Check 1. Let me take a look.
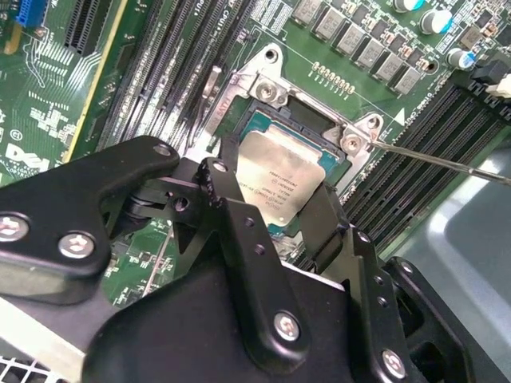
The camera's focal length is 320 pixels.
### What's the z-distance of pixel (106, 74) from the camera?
10.8 centimeters

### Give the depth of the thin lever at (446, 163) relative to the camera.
11.1 centimeters

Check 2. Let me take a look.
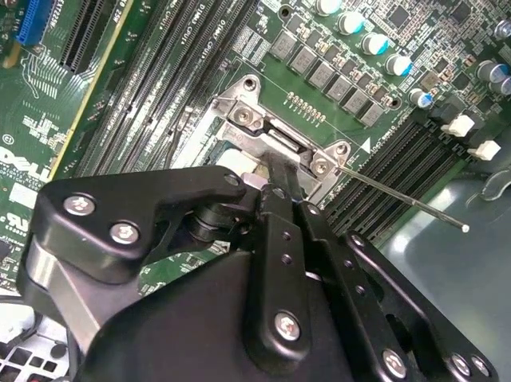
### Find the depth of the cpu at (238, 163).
15.8 centimeters

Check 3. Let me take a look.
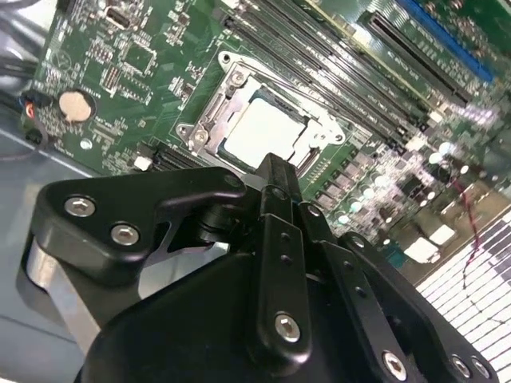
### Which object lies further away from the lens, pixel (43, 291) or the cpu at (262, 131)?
The cpu at (262, 131)

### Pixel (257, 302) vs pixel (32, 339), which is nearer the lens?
Pixel (257, 302)

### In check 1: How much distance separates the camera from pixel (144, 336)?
5.4 centimeters

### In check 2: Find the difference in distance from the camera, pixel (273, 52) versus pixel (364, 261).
2.7 centimeters

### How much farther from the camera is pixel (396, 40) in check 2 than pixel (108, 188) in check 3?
5.9 centimeters

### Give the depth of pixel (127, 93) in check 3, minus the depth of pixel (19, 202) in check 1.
14.9 centimeters

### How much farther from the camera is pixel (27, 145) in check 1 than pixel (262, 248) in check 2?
6.5 centimeters

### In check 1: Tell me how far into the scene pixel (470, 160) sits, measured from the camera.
16.0 centimeters

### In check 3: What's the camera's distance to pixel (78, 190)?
7.5 centimeters

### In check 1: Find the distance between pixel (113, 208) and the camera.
8.4 centimeters

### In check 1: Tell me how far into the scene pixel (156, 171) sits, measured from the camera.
9.7 centimeters

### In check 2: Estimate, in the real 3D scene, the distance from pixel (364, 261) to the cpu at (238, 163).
7.7 centimeters

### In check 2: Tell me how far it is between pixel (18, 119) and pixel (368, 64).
16.8 centimeters

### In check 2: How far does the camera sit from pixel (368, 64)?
14.4 centimeters

